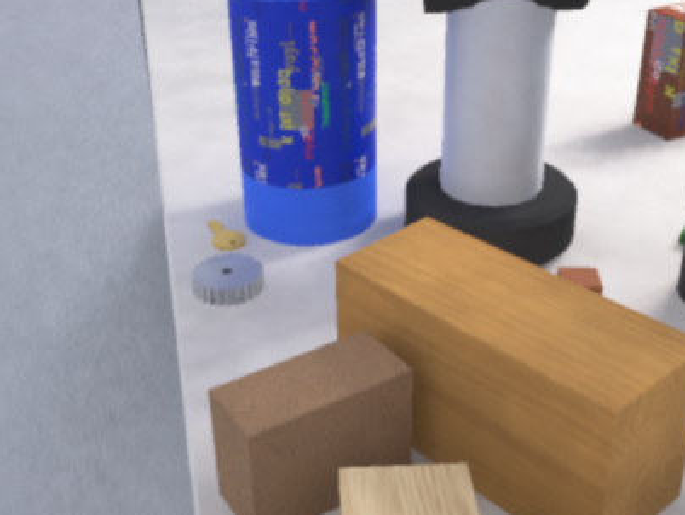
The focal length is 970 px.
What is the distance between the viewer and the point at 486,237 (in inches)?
21.98

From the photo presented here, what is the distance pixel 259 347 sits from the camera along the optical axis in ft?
1.686

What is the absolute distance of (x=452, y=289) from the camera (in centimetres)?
41.3

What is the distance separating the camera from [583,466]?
36.5cm

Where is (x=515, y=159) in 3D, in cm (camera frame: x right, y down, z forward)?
(9.8, -5.6, 55.8)

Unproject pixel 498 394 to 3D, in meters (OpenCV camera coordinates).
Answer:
(0.061, 0.054, 0.386)

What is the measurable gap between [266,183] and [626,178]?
25.5 centimetres

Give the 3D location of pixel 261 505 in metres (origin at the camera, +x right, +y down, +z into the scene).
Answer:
(-0.032, 0.098, 0.385)

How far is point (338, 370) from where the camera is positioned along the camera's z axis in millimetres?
399

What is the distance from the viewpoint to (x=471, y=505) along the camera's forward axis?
35.3 centimetres

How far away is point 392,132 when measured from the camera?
758mm

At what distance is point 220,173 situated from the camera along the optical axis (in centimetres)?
70.1

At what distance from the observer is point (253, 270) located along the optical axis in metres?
0.561
